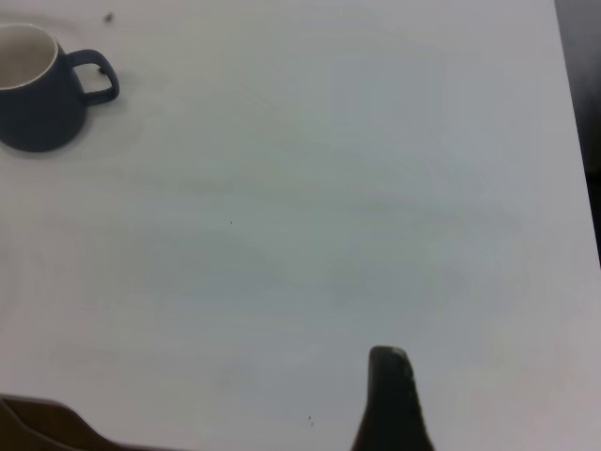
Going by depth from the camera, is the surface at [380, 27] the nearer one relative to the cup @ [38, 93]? No.
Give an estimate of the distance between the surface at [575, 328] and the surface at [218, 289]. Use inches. 12.1 in.
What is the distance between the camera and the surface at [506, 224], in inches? 21.2 in.
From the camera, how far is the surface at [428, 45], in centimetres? 64.4 cm.
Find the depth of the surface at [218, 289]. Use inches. 19.5 in.
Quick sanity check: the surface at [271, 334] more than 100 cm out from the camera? No.
